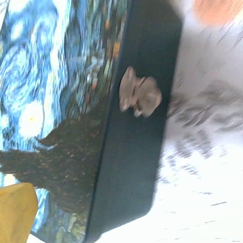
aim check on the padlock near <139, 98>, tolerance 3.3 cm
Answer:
Yes.
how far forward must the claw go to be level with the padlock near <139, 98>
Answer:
~0.058 m.
